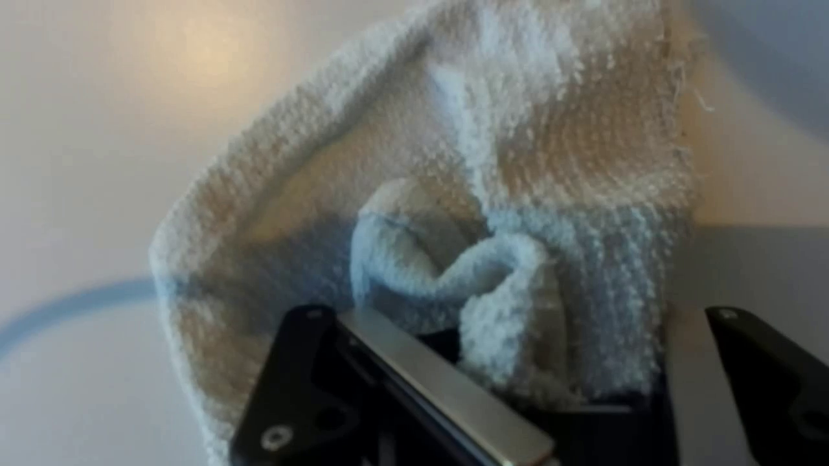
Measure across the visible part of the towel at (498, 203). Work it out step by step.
Physical size ~ 13.9 cm
Edges: (151, 262), (693, 171)
Size in pixels = sqrt((693 - 151)**2 + (262 - 171)**2) = 550 px
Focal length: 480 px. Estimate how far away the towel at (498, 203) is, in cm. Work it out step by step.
Distance = focal length * physical size / size in pixels = 480 * 13.9 / 550 = 12.1 cm
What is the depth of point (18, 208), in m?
0.124
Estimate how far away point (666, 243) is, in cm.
10.8
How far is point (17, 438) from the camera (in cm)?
13.4
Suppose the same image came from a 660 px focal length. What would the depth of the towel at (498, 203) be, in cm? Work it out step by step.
Distance = focal length * physical size / size in pixels = 660 * 13.9 / 550 = 16.7 cm
